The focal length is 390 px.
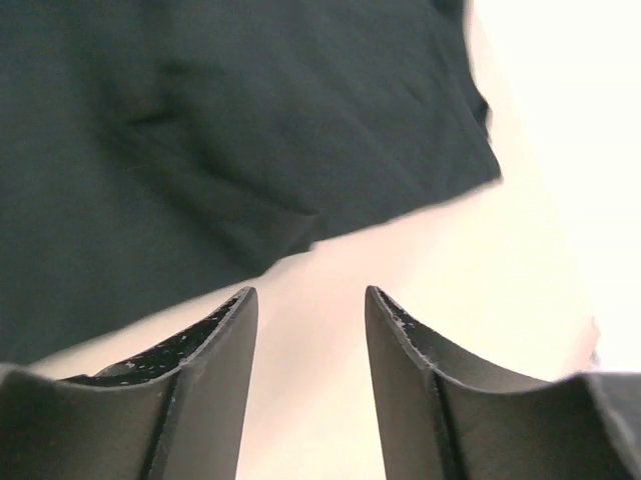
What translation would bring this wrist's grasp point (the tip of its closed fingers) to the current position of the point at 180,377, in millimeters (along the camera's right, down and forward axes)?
(-21, 4, -80)

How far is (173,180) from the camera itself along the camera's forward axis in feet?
0.726

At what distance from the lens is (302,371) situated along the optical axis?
274 mm

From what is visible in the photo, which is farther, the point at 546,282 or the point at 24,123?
the point at 546,282

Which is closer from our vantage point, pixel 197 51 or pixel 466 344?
pixel 197 51

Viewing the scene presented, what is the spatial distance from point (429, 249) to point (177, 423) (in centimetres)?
29.8

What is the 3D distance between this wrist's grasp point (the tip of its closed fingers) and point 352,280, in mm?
147

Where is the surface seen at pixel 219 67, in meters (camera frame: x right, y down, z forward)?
(-0.060, -0.105, 0.233)

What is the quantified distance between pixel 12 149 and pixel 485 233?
0.361m

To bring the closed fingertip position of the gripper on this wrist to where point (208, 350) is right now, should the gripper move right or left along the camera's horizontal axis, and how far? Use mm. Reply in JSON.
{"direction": "left", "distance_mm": 21}

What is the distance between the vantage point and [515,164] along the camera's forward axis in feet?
1.302

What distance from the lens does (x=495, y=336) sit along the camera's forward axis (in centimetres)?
39.2

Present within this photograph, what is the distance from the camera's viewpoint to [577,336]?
1.583ft

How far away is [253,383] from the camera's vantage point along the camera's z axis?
25.5 cm

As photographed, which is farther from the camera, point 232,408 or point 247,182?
point 247,182

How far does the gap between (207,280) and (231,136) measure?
8.8 cm

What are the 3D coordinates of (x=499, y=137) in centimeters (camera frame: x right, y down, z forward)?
(17.5, -10.4, 38.1)

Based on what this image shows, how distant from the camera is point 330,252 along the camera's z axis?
28.2 cm

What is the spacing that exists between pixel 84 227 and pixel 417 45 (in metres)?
0.278

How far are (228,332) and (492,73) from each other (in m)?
0.380

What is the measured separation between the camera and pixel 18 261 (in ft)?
0.612

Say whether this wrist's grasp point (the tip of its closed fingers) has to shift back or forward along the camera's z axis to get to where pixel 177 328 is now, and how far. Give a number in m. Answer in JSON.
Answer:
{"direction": "forward", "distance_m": 0.079}

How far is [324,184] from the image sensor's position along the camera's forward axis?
0.276m

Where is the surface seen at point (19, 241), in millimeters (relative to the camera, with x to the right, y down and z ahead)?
(-145, -1, 186)

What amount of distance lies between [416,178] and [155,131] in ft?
0.658

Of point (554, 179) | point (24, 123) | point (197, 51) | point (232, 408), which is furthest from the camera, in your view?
point (554, 179)

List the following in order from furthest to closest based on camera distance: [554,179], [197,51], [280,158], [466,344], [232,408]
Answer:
[554,179], [466,344], [280,158], [197,51], [232,408]
